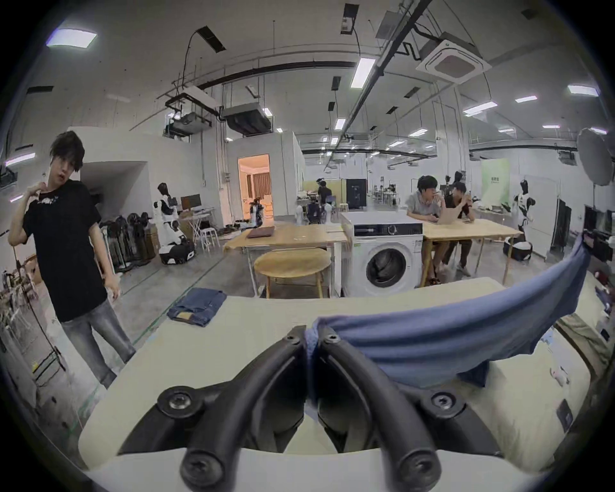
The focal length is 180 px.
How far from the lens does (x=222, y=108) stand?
13.099ft

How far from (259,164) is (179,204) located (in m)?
3.053

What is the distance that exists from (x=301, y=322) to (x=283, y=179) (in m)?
5.686

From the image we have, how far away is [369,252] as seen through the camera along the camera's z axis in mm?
1296

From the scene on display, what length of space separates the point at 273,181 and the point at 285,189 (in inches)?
20.13

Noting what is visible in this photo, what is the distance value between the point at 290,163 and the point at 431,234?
5.317 meters

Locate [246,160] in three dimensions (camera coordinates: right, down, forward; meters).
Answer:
(-2.162, -3.040, 5.800)

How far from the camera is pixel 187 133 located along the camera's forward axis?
4.131 m

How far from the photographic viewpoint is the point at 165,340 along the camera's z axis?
0.549 metres

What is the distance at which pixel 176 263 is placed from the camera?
2881mm

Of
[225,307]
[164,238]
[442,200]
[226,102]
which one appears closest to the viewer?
[225,307]

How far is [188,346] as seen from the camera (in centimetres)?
54.5

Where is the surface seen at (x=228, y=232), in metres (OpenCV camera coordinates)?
(-2.323, -0.425, 5.029)

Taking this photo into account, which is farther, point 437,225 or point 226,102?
point 226,102

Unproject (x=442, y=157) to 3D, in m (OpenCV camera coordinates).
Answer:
(4.744, -3.121, 4.765)

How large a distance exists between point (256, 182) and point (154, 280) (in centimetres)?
478.4

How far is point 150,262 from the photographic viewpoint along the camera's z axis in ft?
9.927

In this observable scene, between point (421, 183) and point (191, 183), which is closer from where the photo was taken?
point (421, 183)

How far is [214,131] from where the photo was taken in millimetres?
4525

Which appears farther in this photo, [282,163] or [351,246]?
[282,163]

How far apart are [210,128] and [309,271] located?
229.15 inches

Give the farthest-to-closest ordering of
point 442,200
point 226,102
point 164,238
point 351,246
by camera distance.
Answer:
point 226,102
point 164,238
point 442,200
point 351,246

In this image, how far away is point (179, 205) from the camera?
13.524 feet
